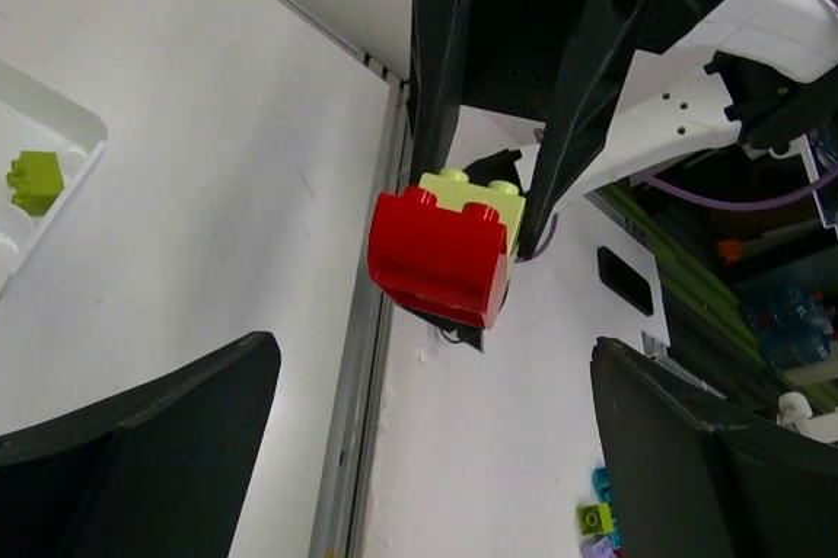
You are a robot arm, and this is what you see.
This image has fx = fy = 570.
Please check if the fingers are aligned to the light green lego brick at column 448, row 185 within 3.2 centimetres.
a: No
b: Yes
b: Yes
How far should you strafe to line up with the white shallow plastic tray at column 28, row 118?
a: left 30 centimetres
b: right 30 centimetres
a: left 30 centimetres
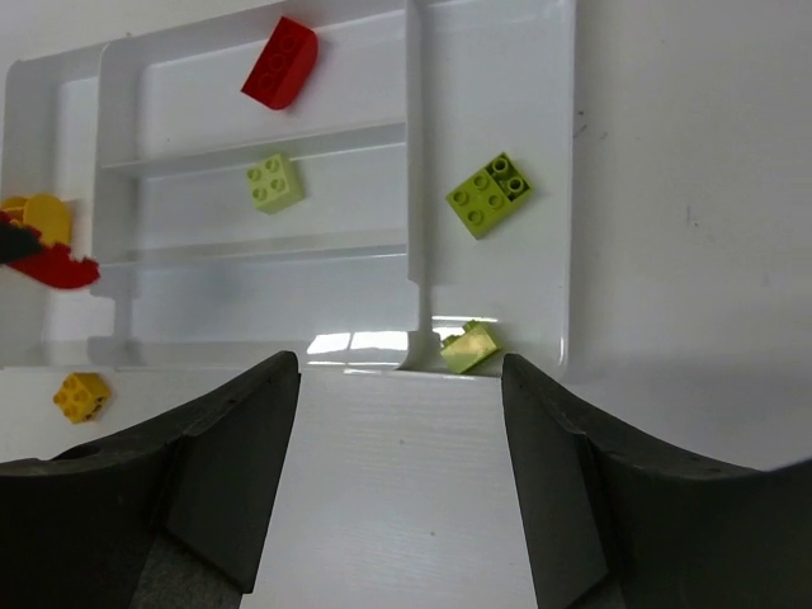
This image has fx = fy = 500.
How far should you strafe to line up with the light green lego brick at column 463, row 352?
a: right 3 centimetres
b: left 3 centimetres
a: right 3 centimetres
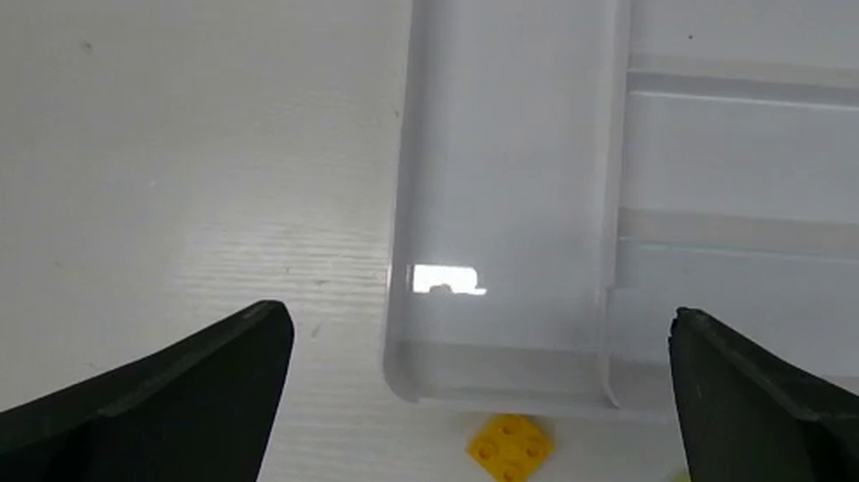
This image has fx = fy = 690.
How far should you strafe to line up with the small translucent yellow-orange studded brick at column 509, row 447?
Right 1 centimetre
